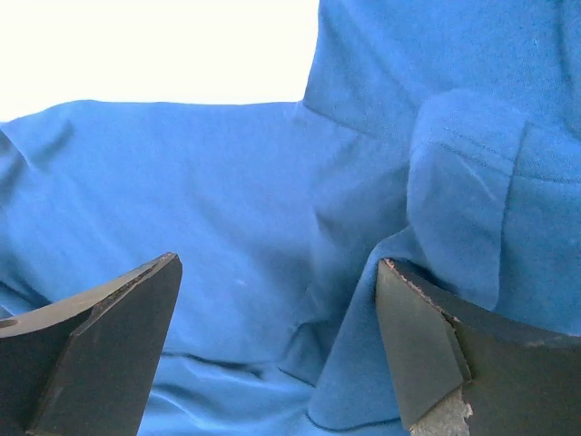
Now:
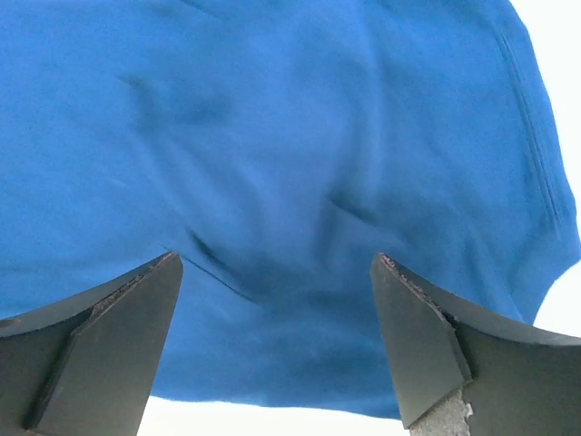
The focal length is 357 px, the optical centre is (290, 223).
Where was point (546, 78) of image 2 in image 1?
out of view
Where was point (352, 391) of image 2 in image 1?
out of view
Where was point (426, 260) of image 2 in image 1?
out of view
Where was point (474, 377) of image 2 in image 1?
on the gripper
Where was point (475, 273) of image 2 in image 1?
out of view
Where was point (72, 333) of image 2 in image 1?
on the gripper
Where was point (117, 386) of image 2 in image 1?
on the gripper
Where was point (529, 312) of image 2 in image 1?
out of view
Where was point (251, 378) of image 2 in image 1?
out of view
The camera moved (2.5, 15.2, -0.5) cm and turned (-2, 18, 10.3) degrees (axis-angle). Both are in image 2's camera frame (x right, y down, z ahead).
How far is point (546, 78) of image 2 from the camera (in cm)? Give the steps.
Same point in image 1: out of view, so can't triangulate
Depth by eye ≈ 19.8 cm
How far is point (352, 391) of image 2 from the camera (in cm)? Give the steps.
Same point in image 1: out of view, so can't triangulate
Depth by eye ≈ 24.2 cm
